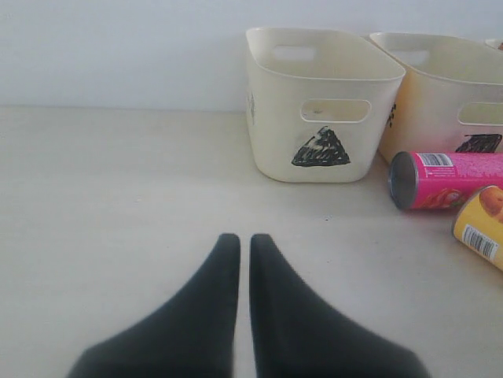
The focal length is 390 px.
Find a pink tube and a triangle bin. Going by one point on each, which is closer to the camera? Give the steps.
Pink tube: at (447, 179), depth ≈ 42.5 cm
Triangle bin: at (323, 110), depth ≈ 57.0 cm
Depths: 42.5 < 57.0
Closer: pink tube
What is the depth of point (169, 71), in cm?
63.5
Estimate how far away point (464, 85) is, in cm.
43.8
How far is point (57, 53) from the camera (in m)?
0.604
